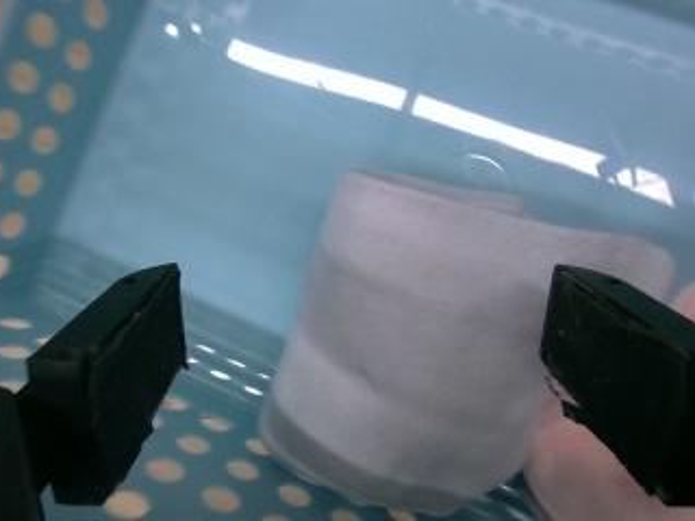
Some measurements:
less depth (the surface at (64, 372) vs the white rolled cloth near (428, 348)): the surface at (64, 372)
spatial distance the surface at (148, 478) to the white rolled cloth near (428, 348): 7 cm
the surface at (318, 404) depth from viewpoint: 12 cm
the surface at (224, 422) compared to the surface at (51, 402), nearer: the surface at (51, 402)
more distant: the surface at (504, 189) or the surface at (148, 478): the surface at (504, 189)
